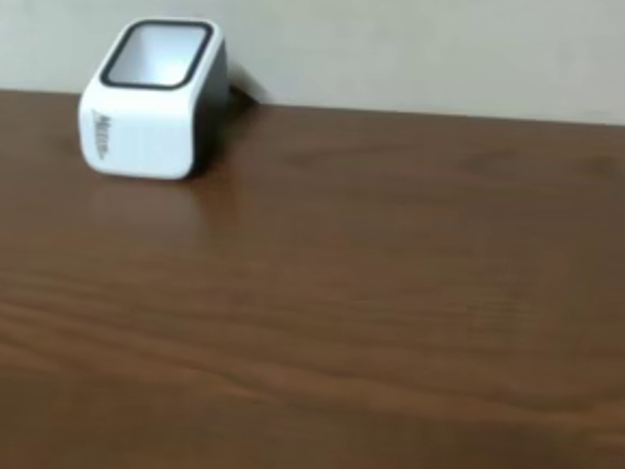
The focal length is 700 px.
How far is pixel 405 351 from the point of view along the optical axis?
358 millimetres

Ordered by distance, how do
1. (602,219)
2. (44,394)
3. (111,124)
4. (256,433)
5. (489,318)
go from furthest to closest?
(111,124) → (602,219) → (489,318) → (44,394) → (256,433)

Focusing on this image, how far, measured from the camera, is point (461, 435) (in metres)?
0.312

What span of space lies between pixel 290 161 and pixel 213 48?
4.05 inches

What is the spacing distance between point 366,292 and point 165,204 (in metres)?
0.169

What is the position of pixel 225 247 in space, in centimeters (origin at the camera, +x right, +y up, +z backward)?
(-5.4, -0.8, -44.4)

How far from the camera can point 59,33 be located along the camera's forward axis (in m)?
0.644

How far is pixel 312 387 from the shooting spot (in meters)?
0.340

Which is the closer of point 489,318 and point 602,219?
point 489,318

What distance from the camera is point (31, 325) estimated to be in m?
0.383

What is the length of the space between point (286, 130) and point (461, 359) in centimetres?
29.4

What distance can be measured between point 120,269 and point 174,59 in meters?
0.179

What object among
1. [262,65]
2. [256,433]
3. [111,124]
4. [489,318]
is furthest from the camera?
[262,65]

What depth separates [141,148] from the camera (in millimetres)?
503

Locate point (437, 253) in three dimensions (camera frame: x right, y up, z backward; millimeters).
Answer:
(77, -12, -430)

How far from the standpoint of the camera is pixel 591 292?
0.393m

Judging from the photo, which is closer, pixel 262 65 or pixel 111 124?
pixel 111 124

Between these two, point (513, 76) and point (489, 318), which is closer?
point (489, 318)

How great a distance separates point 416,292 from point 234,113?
11.49 inches

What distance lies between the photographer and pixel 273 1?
1.918ft

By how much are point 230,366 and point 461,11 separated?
35.6 centimetres

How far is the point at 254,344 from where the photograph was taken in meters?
0.366

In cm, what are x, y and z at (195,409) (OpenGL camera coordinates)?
(-5.4, -8.1, -33.0)
